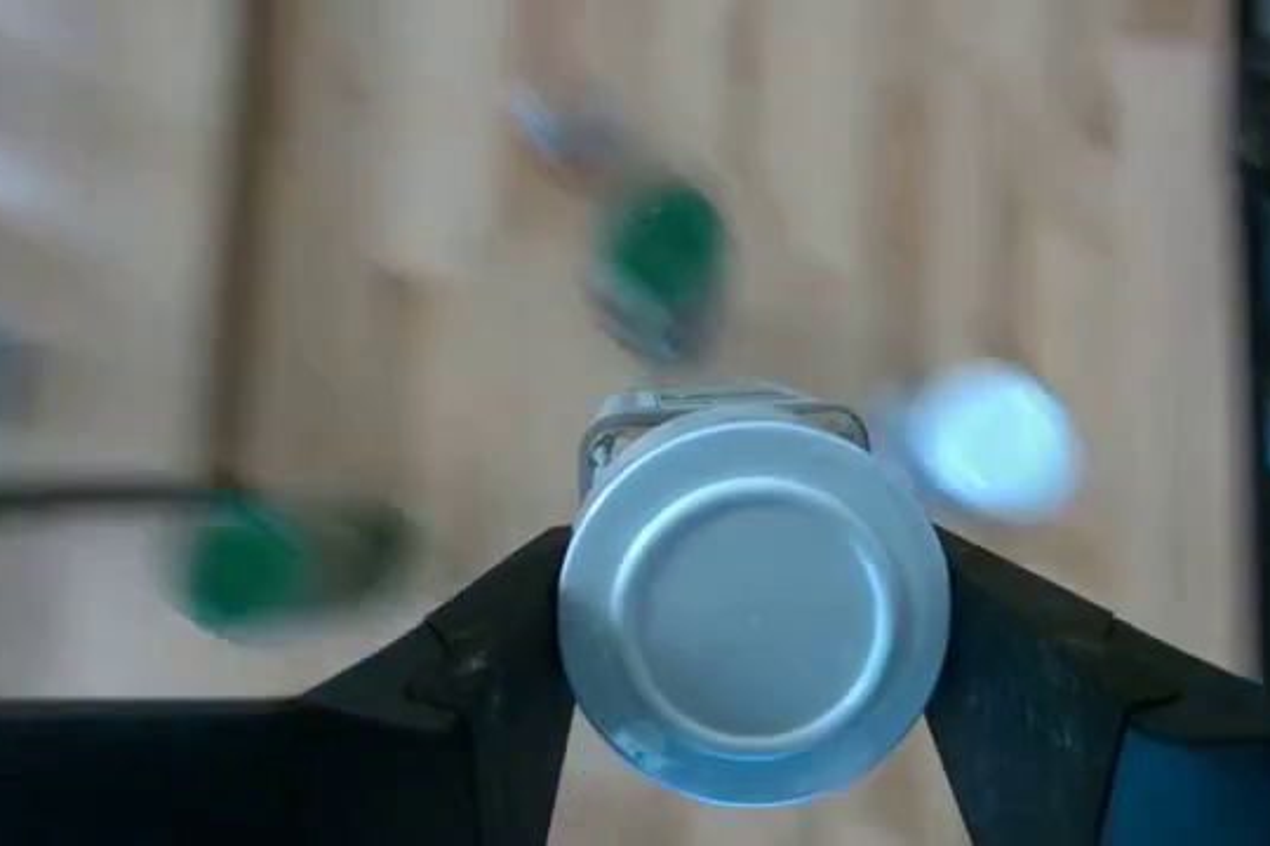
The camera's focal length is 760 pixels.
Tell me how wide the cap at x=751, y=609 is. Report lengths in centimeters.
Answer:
4.4
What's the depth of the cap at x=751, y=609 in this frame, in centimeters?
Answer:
8.6
